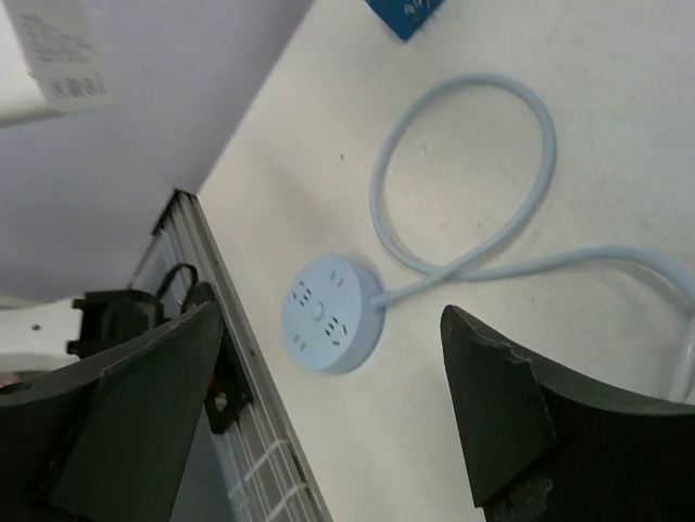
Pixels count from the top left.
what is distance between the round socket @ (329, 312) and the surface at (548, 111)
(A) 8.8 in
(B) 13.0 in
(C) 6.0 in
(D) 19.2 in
A
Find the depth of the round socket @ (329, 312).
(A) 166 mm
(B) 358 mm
B
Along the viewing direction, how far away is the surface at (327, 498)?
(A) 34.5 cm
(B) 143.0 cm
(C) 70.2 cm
A
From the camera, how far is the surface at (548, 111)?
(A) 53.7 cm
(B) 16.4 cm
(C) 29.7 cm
C
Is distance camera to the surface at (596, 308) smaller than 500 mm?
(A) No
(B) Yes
B
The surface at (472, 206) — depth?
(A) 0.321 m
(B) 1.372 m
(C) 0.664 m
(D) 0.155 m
A
